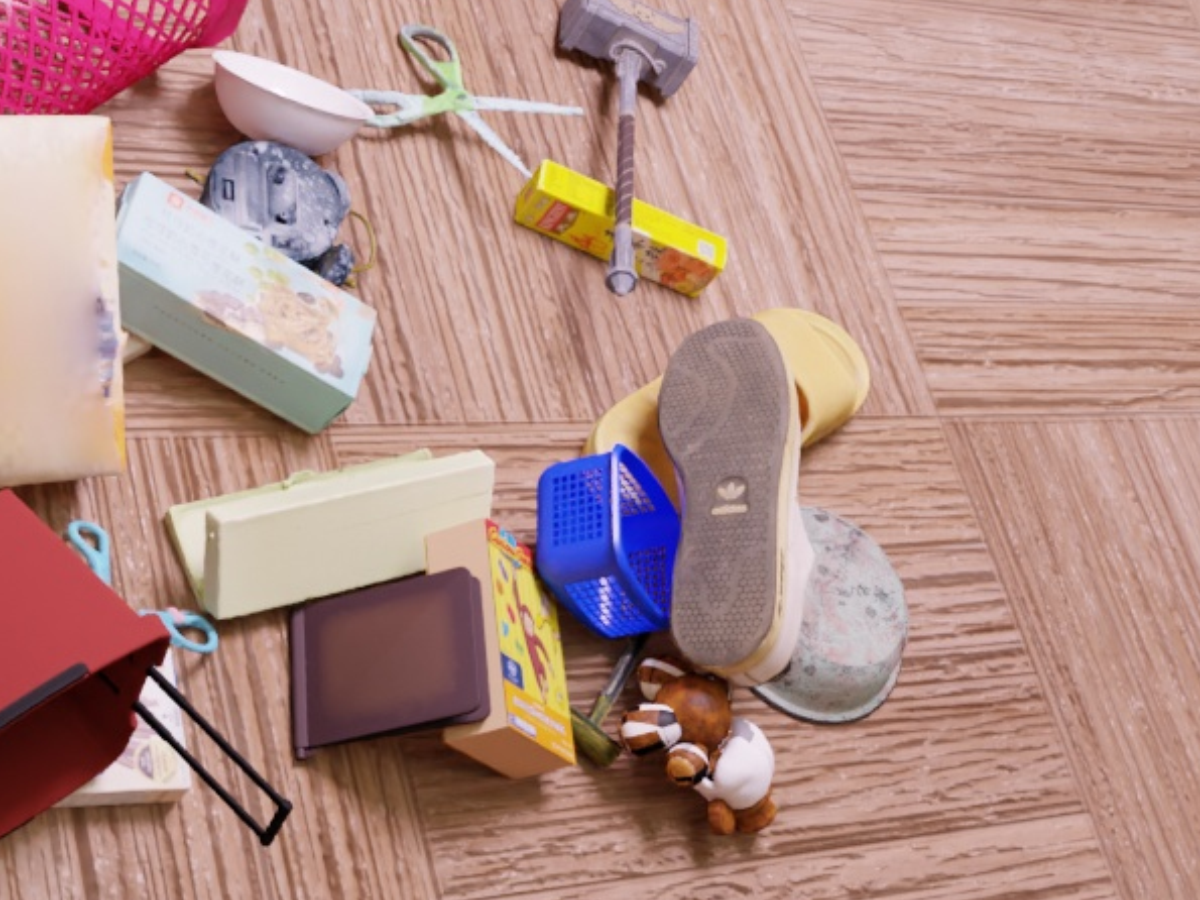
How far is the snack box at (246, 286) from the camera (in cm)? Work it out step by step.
Opposite edges: (115, 237), (361, 387)
Actual size across the line of sight ≈ 17.2 cm
Size in the image = √((361 - 115)² + (387 - 237)²) = 288 px
Focal length ≈ 1850 px
Distance = focal length × actual size / size in the image = 1850 × 17.2 / 288 = 110.5 cm
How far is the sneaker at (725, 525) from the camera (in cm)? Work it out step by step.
Opposite edges: (725, 321), (748, 687)
Actual size across the line of sight ≈ 22.6 cm
Size in the image = √((748 - 725)² + (687 - 321)²) = 367 px
Distance = focal length × actual size / size in the image = 1850 × 22.6 / 367 = 113.9 cm
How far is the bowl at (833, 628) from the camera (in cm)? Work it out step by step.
Opposite edges: (856, 524), (806, 722)
Actual size across the line of sight ≈ 13.3 cm
Size in the image = √((856 - 806)² + (722 - 524)²) = 204 px
Distance = focal length × actual size / size in the image = 1850 × 13.3 / 204 = 120.6 cm
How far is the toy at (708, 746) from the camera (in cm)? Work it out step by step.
Opposite edges: (637, 674), (776, 808)
Actual size across the line of sight ≈ 11.5 cm
Size in the image = √((776 - 637)² + (808 - 674)²) = 193 px
Distance = focal length × actual size / size in the image = 1850 × 11.5 / 193 = 110.2 cm
